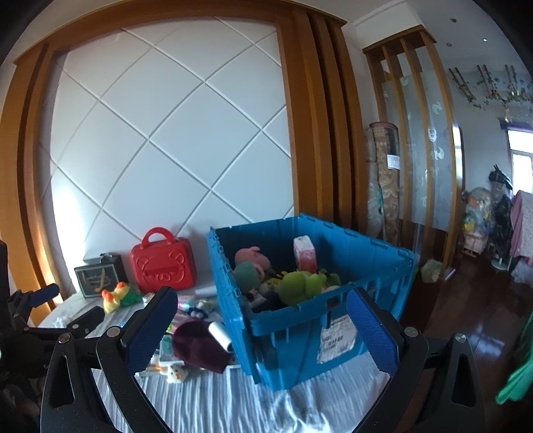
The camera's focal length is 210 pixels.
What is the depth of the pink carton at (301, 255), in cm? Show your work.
Actual size ≈ 6.4 cm
Opposite edges: (294, 257), (316, 253)
Size in the image = √((316 - 294)² + (257 - 253)²) = 22 px
Distance from the camera = focal length · actual size / size in the image = 210 · 6.4 / 22 = 61.1 cm
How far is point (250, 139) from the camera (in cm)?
100.6
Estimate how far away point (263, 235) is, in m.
0.844
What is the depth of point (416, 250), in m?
1.342
